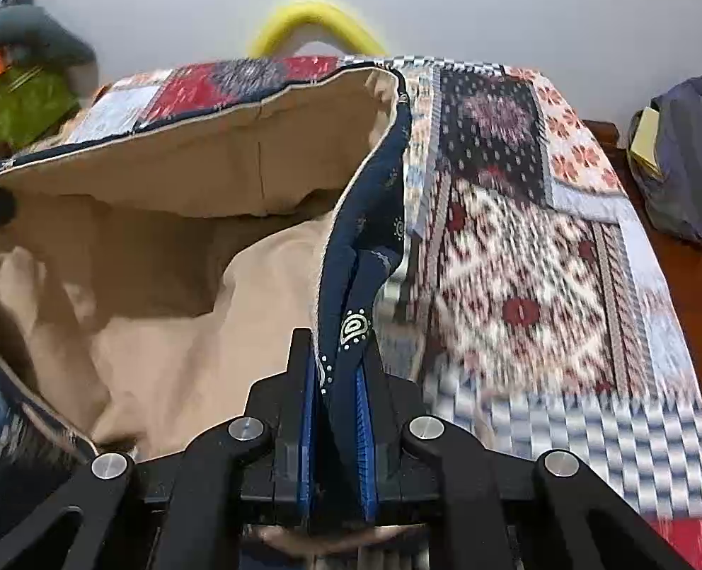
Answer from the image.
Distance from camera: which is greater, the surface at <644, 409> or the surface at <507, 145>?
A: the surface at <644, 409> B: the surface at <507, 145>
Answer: B
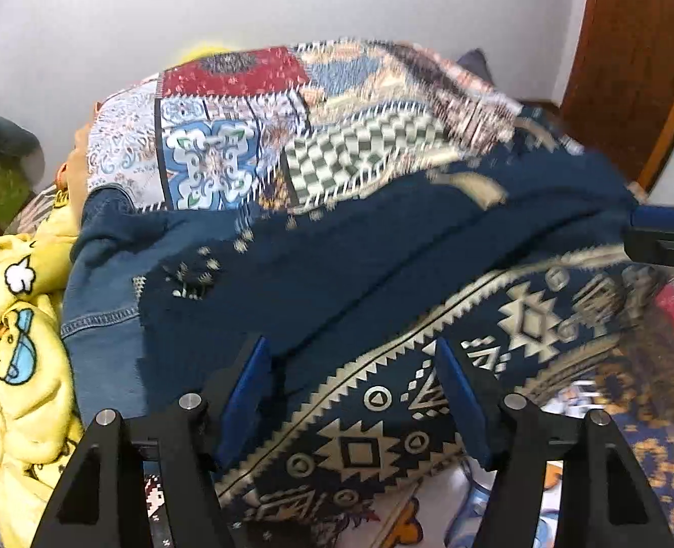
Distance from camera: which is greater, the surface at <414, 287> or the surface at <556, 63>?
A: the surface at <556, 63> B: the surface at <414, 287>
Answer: A
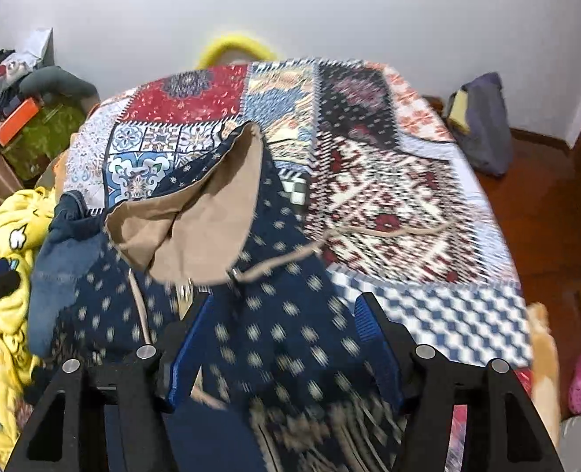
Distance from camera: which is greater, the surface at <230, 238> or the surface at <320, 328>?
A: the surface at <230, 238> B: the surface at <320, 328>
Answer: A
